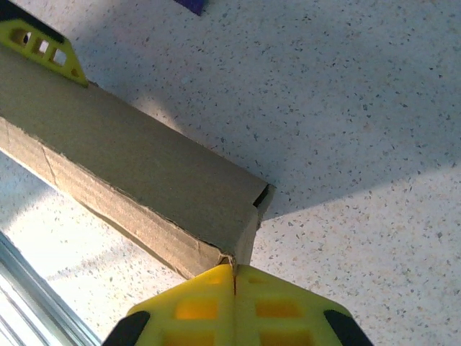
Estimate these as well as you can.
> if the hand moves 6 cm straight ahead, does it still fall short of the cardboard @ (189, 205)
no
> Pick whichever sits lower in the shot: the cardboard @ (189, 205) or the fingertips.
the fingertips
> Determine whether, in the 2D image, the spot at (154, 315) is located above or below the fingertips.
below
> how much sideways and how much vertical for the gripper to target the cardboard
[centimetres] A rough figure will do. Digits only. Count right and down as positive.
-2, -1
